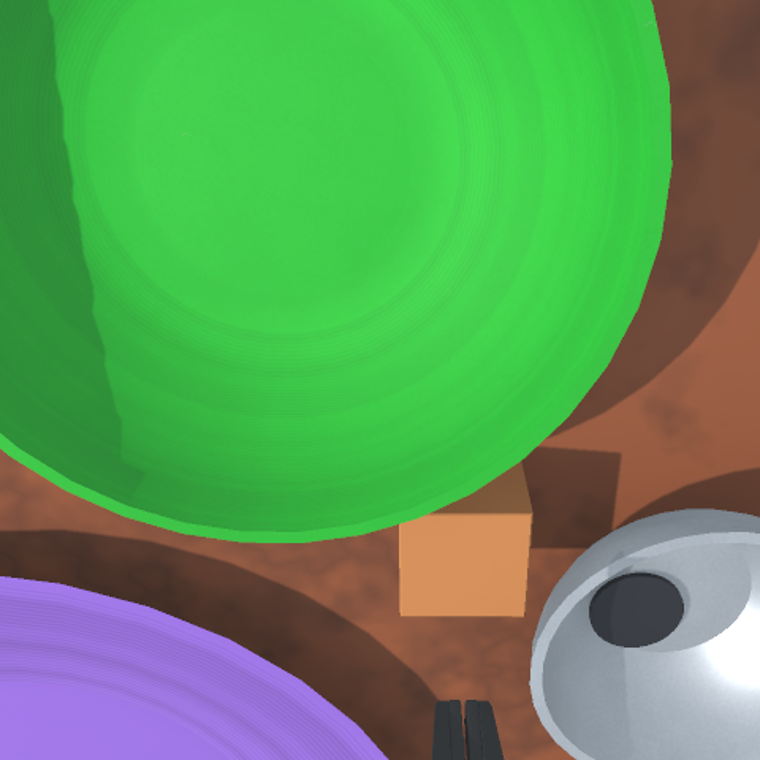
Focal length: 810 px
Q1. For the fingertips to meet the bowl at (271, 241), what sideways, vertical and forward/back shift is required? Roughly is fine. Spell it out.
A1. Left forty-one millimetres, up sixty-two millimetres and forward seventy-four millimetres.

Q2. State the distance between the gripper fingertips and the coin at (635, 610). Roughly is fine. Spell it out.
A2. Ninety-five millimetres.

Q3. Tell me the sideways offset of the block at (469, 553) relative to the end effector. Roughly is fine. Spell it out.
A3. Right five millimetres.

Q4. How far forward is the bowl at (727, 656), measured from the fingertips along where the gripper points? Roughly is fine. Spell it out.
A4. Sixty-seven millimetres.

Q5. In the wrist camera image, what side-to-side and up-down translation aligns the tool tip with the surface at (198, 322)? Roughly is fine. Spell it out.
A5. Left fifty-nine millimetres and up forty-three millimetres.

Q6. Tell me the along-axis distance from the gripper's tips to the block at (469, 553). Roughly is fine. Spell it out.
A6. Forty-six millimetres.

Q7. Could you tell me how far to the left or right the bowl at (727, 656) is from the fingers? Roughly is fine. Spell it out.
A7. Right eighty-two millimetres.

